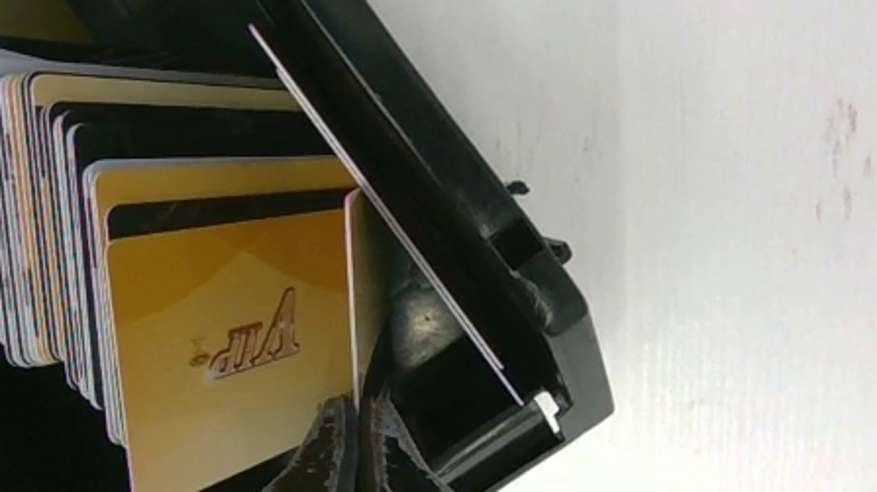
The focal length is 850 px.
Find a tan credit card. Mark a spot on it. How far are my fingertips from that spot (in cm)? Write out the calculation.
Where the fingertips would meet: pixel (357, 414), depth ≈ 15.0 cm
Tan credit card: pixel (228, 291), depth ≈ 17.2 cm
Ahead = object depth - fingertip depth = 17.2 - 15.0 = 2.2 cm
Right of the fingertips ≈ -2.6 cm
Down from the fingertips ≈ -2.2 cm
Distance = √(ahead² + right² + down²) = √(2.2² + (-2.6)² + (-2.2)²) = 4.1 cm
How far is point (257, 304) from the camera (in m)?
0.18
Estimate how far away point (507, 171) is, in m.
0.23
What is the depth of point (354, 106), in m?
0.15
